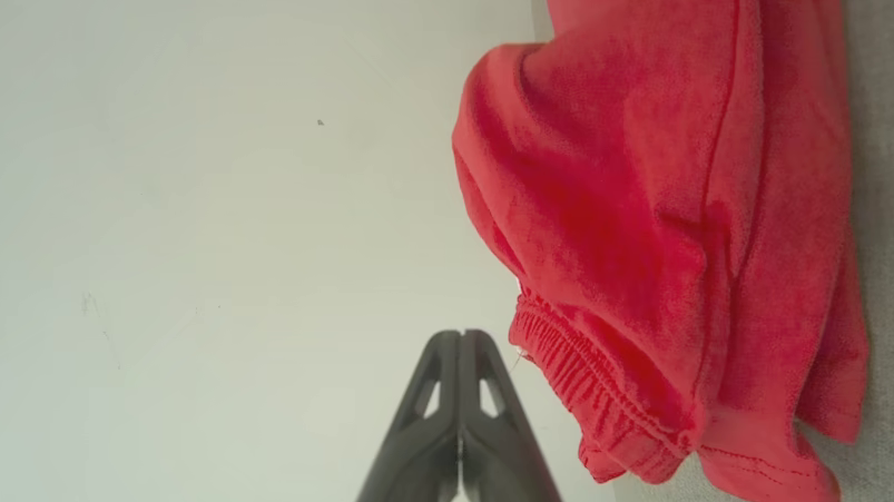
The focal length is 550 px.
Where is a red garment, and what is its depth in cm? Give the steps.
Position in the image: (651, 135)
Edge pixels: (471, 218), (848, 190)
Size in pixels = sqrt((848 - 471)^2 + (218 - 190)^2) = 378 px
Physical size ≈ 13.3 cm
Distance from the camera = focal length * physical size / size in pixels = 550 * 13.3 / 378 = 19.4 cm
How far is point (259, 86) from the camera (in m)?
0.515
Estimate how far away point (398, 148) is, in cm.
54.0
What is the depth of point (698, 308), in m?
0.176
